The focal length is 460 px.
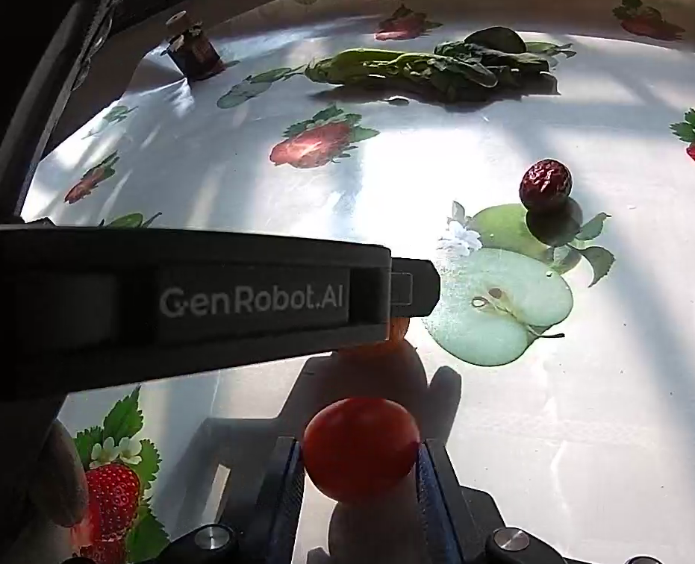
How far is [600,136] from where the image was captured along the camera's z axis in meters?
0.224

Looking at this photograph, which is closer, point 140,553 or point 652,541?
point 652,541

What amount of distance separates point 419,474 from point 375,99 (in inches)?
11.12

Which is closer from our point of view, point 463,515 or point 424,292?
point 463,515

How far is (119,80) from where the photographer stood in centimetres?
141.8

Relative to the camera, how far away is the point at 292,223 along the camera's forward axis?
23.2 centimetres

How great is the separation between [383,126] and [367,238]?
0.376 feet

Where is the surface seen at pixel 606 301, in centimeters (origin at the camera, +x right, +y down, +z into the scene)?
(9.5, 0.5, 15.0)

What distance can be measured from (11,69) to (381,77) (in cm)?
31.7

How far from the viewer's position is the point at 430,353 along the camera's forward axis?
0.157 m

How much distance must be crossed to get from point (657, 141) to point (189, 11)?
4.535 feet

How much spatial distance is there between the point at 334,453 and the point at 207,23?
1427mm

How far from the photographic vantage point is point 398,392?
0.490 feet

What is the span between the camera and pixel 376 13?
19.07 inches

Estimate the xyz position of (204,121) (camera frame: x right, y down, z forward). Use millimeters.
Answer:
(-134, -154, 402)

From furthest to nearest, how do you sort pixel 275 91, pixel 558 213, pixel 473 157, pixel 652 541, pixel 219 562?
pixel 275 91, pixel 473 157, pixel 558 213, pixel 652 541, pixel 219 562

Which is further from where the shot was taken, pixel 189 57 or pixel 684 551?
pixel 189 57

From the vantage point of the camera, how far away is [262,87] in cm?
42.4

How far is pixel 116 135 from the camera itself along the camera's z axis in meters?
0.493

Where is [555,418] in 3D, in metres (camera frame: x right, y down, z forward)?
(0.064, 0.041, 0.126)

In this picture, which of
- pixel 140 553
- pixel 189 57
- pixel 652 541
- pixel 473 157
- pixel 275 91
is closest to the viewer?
pixel 652 541

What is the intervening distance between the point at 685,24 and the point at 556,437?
0.473m

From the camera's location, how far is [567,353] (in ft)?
0.462
